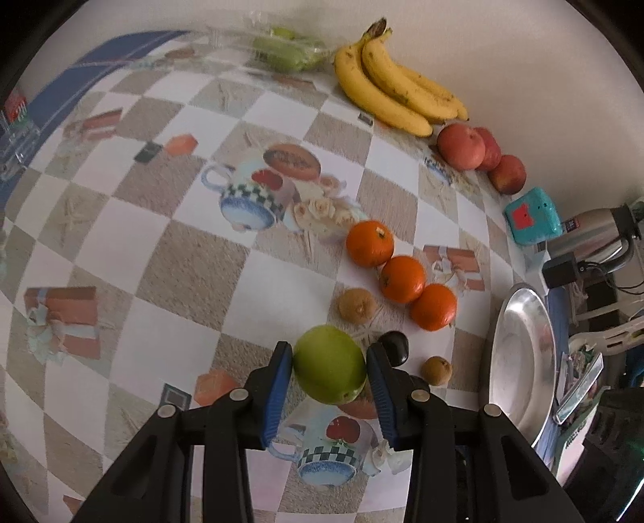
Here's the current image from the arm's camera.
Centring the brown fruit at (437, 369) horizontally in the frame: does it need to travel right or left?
Left
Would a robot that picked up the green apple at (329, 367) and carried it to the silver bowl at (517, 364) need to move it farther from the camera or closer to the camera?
Farther
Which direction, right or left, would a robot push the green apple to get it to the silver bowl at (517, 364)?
Right
